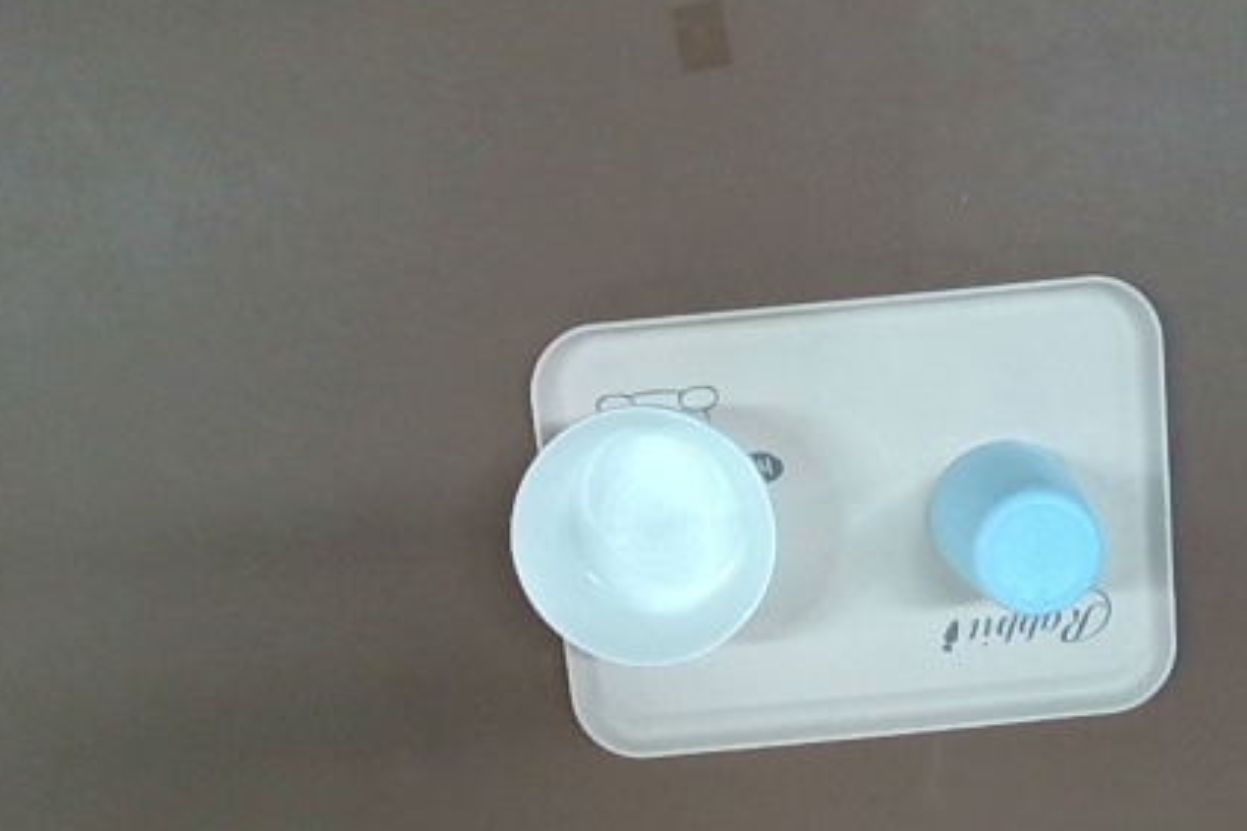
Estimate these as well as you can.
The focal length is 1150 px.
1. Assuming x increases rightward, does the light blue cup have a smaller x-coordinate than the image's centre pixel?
No
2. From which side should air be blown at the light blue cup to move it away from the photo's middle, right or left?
Left
